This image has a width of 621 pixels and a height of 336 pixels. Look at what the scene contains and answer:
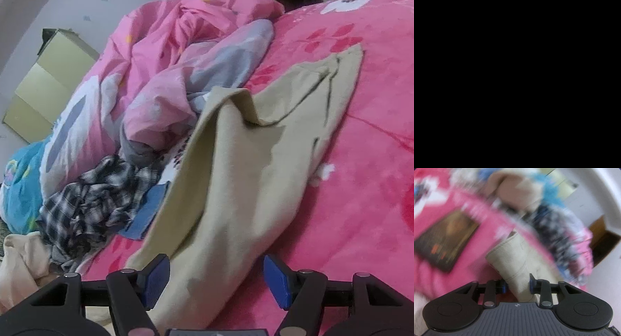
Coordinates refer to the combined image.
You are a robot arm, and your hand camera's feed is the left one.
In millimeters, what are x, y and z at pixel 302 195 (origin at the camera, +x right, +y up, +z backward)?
(82, -22, -212)

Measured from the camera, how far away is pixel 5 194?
822mm

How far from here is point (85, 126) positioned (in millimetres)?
698

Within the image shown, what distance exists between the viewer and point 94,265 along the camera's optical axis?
60.4 centimetres

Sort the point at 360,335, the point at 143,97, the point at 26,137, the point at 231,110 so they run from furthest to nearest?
the point at 26,137 > the point at 143,97 > the point at 231,110 > the point at 360,335

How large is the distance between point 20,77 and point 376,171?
3.106 metres

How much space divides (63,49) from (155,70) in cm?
170.8

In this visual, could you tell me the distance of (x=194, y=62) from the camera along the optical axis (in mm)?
645

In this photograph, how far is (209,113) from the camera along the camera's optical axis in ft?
0.840

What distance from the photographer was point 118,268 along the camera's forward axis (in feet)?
1.533

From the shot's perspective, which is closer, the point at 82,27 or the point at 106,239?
the point at 106,239

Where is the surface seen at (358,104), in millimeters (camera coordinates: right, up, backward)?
(159, 72, -236)

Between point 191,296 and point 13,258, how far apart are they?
0.719m

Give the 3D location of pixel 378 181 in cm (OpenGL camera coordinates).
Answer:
(12.3, -0.6, -15.8)

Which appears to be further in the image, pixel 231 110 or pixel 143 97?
pixel 143 97

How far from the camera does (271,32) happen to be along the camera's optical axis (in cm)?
71.2

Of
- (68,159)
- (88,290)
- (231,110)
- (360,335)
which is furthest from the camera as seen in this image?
(68,159)

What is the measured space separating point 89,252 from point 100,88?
1.603 ft

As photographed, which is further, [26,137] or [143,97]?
[26,137]

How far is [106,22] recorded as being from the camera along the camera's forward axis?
7.082ft

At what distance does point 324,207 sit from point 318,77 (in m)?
0.232

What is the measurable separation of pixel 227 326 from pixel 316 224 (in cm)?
10.4

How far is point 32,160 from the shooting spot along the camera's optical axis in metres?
0.793
